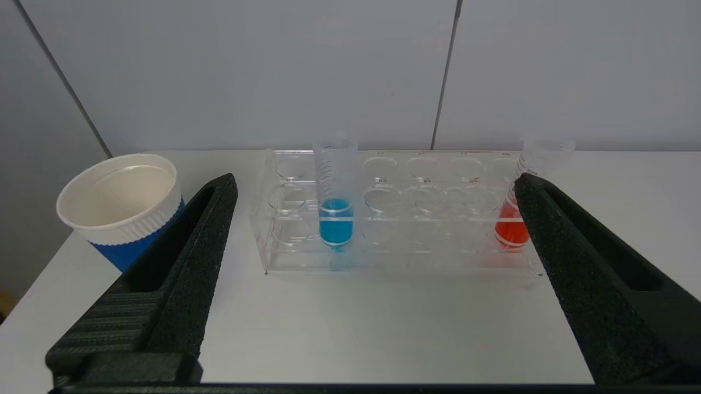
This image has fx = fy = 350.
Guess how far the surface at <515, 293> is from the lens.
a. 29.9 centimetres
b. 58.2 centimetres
a. 29.9 centimetres

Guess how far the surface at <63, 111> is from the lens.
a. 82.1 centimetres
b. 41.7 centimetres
b. 41.7 centimetres

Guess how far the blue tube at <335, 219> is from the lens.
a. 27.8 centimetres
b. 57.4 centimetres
a. 27.8 centimetres

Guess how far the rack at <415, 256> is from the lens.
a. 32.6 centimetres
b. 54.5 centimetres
a. 32.6 centimetres

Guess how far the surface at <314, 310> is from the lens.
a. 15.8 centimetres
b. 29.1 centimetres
b. 29.1 centimetres

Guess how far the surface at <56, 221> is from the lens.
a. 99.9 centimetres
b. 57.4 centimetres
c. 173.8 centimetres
b. 57.4 centimetres

